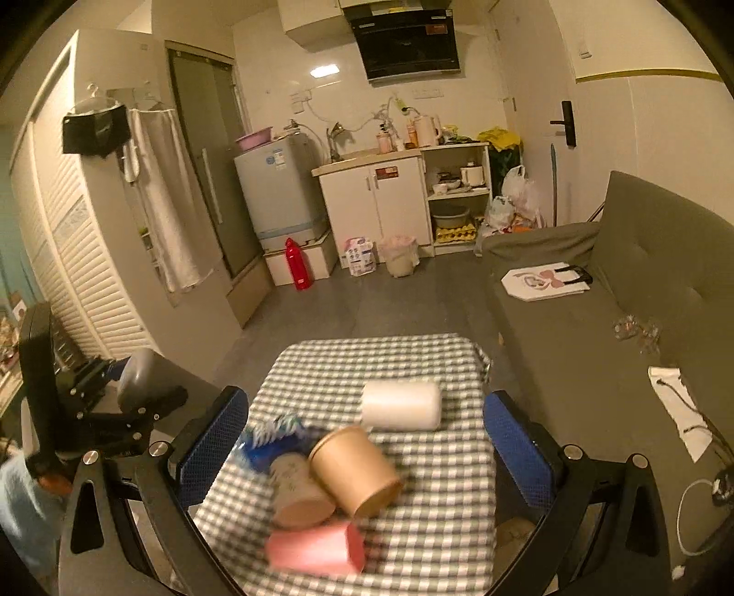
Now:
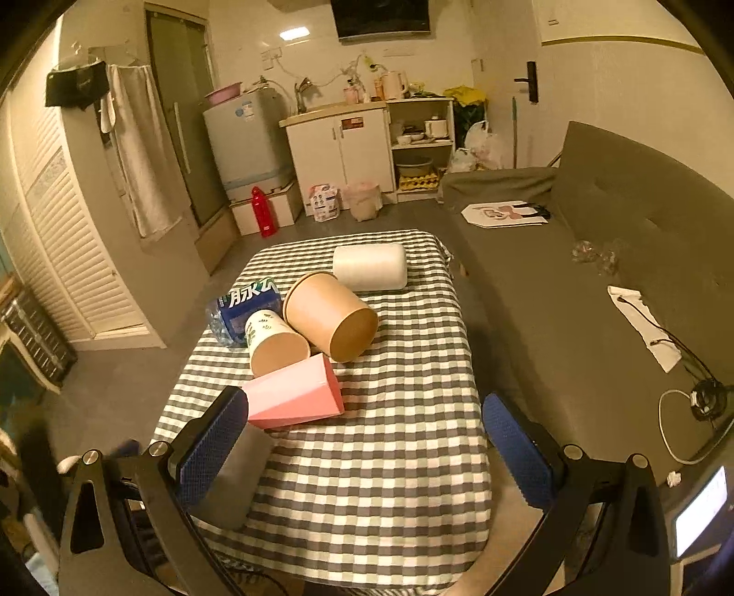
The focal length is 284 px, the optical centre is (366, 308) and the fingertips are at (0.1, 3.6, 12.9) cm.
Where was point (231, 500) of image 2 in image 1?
out of view
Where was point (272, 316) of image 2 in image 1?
[297, 467]
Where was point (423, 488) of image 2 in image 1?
out of view
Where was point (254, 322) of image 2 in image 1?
[279, 472]
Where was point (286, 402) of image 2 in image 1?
[308, 564]
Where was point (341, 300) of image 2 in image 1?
[368, 469]
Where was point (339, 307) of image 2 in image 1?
[366, 475]
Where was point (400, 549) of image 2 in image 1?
out of view
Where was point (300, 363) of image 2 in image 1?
[323, 531]
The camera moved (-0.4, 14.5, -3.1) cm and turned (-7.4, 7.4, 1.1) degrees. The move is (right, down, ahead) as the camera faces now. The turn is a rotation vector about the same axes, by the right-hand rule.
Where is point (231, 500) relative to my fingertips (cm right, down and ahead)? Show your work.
Same point in image 1: out of view, so can't triangulate
Depth ≈ 18.3 cm
Right of the camera ≈ -11.8 cm
Down from the camera ≈ 16.7 cm
Offset = (right, down, depth) − fingertips = (-11.8, 16.7, 18.3) − (0.1, 3.6, 12.9) = (-11.9, 13.1, 5.4) cm
Between the fingers? no
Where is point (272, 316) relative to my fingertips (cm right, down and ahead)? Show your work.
Same point in image 1: (297, 467)
Lens distortion: too large to triangulate
Depth ≈ 33.4 cm
Right of the camera ≈ -11.6 cm
Down from the camera ≈ 1.0 cm
Offset = (right, down, depth) − fingertips = (-11.6, 1.0, 33.4) − (0.1, 3.6, 12.9) = (-11.7, -2.6, 20.5) cm
Between the fingers? no
